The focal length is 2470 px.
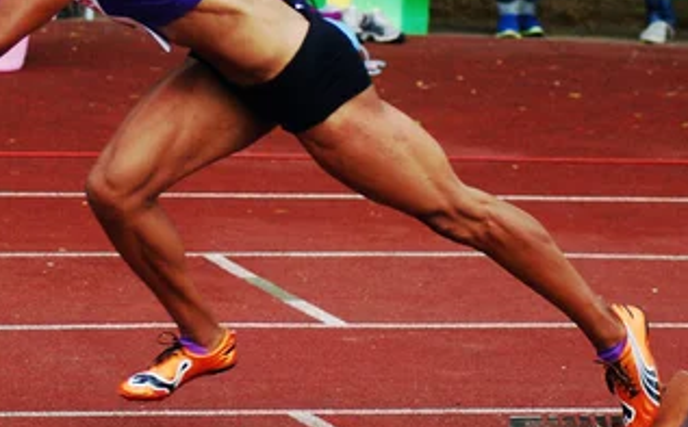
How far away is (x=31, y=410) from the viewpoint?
280 inches

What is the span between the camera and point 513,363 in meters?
7.93

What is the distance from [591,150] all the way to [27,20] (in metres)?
6.19

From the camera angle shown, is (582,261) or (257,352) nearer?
(257,352)

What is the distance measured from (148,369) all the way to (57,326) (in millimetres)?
1229

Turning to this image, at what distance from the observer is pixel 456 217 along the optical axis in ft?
21.9

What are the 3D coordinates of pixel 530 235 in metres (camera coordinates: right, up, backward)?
(0.50, -0.06, -6.69)

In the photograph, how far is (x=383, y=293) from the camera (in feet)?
29.4

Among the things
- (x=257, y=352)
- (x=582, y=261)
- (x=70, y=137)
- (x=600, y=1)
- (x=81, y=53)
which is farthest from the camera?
(x=600, y=1)

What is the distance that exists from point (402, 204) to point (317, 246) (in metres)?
3.12

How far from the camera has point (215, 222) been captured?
402 inches

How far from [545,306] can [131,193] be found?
2.47 m

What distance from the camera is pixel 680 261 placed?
9.70 m

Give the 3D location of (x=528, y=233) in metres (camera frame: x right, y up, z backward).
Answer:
(0.50, -0.05, -6.69)

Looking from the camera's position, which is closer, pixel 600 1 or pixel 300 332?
pixel 300 332

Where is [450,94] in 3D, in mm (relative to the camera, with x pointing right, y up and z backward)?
(583, 654, -13545)

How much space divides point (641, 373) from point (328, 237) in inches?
130

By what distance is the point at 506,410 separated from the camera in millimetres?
7311

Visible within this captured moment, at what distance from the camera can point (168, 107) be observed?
679 centimetres

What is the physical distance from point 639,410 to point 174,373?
132 cm

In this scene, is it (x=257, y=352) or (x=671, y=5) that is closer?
(x=257, y=352)

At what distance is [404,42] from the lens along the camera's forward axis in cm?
1549

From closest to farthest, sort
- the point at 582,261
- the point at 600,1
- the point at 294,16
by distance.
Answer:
the point at 294,16 → the point at 582,261 → the point at 600,1
